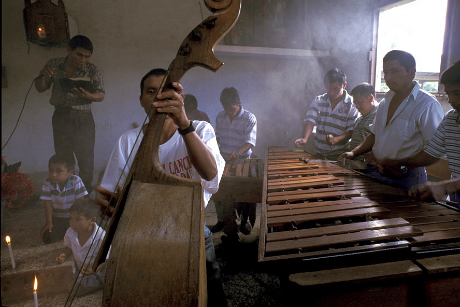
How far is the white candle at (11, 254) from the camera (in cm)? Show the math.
Edges: (7, 235), (15, 268)
True span: about 32.8 cm
Span in the image = sqrt((15 - 7)^2 + (268 - 235)^2) = 34 px
Focal length: about 280 px
Distance from the camera = focal length * true span / span in the image = 280 * 32.8 / 34 = 270.1 cm
